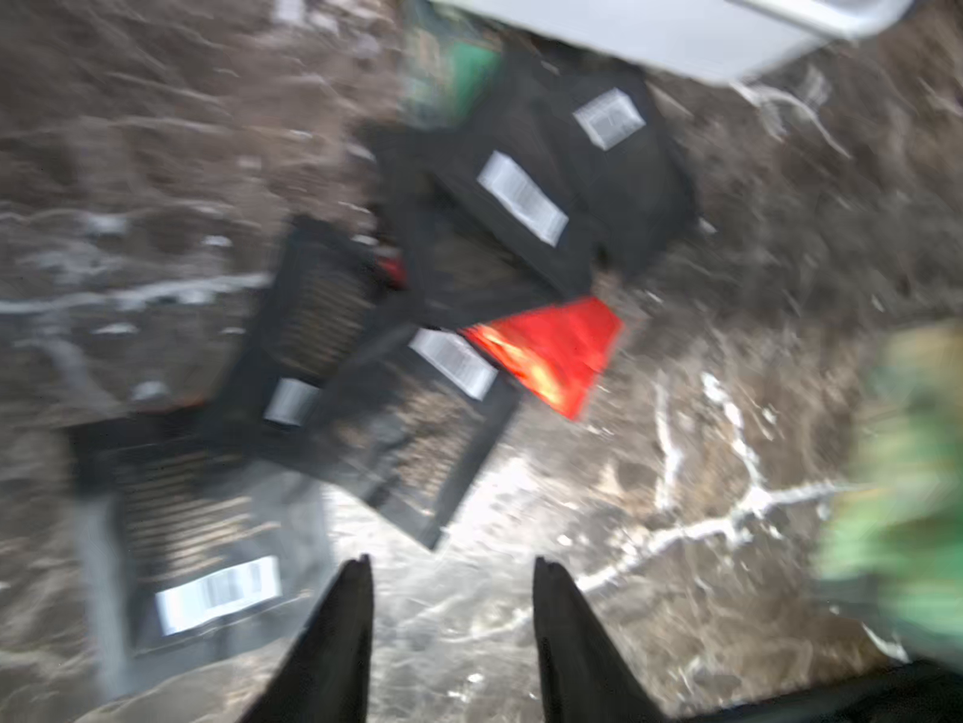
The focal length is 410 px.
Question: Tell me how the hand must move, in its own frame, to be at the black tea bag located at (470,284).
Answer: Right 0.1 in, then up 1.5 in, then forward 3.5 in

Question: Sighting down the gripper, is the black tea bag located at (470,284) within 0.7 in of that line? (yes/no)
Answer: No

